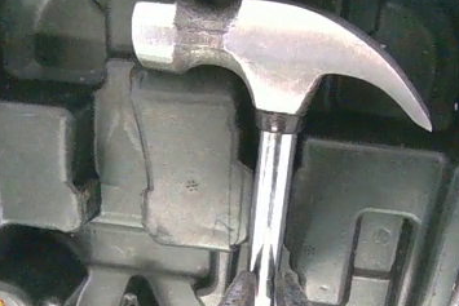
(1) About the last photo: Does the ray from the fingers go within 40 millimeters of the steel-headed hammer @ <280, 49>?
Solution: Nope.
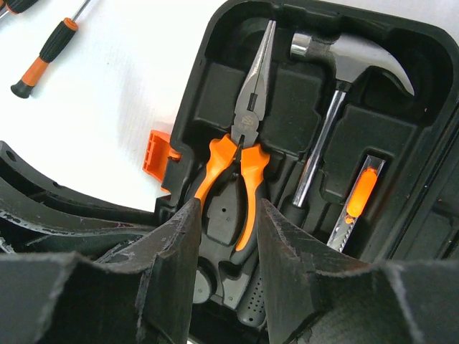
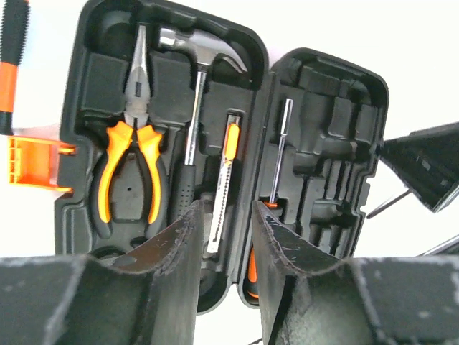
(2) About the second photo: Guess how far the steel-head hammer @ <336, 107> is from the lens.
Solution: Approximately 162 millimeters.
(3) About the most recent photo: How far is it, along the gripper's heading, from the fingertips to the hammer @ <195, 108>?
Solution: Approximately 101 millimeters.
